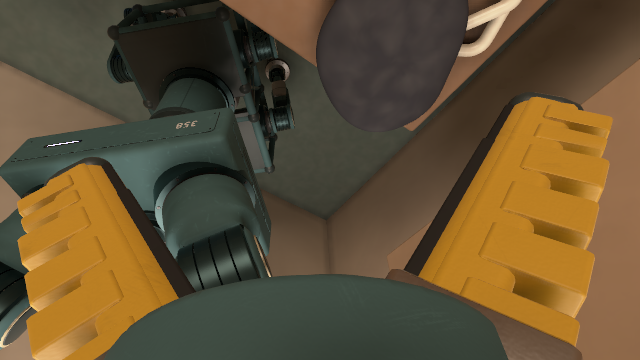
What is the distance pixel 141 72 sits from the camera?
0.96m

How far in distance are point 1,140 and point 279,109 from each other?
0.91m

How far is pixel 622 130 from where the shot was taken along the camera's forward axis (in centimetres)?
65.9

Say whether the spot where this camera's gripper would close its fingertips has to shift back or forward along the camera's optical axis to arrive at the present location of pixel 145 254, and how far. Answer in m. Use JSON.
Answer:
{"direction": "back", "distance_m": 0.039}

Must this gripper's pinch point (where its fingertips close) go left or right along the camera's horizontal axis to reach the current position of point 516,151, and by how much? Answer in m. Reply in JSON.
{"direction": "right", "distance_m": 0.047}

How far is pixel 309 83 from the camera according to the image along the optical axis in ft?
5.04

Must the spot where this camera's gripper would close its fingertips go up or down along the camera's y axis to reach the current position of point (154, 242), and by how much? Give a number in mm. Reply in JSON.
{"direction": "down", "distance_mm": 18}

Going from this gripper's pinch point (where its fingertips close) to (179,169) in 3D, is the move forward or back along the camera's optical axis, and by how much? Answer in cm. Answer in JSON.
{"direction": "forward", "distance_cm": 48.0}

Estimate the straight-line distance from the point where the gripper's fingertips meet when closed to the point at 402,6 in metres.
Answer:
0.54

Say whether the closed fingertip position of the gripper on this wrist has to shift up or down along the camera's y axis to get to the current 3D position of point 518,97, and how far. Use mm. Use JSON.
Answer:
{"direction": "up", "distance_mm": 18}

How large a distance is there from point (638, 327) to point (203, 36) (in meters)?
0.98

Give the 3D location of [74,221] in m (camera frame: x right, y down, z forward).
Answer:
(-0.056, 0.010, 0.088)

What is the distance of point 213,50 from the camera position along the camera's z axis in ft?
3.06

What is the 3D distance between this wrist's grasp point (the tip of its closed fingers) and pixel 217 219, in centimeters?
46.2

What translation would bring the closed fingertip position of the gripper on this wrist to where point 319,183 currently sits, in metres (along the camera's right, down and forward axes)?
(0.001, 0.021, 1.762)

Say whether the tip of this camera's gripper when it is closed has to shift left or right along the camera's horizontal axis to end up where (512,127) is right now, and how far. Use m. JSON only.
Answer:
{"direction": "right", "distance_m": 0.050}

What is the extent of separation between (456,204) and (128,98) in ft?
5.61

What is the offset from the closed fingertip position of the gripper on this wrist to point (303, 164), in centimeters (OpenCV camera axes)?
(-7.4, -6.9, 168.2)

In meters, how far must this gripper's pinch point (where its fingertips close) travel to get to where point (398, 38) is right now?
0.54

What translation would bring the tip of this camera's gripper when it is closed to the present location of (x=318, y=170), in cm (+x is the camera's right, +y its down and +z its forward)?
(-0.4, -4.2, 170.8)
